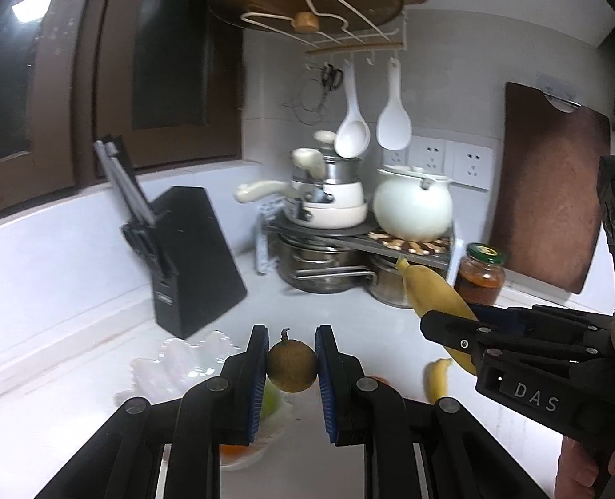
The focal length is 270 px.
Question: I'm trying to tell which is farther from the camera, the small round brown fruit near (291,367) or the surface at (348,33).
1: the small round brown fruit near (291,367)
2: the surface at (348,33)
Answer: 2

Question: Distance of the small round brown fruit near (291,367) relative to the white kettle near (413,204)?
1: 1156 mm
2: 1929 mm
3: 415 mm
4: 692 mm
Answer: 3

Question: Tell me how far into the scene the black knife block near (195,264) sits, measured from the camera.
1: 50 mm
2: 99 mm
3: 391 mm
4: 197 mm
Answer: 3

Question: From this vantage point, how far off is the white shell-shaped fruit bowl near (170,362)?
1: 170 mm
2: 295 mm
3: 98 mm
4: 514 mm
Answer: 2

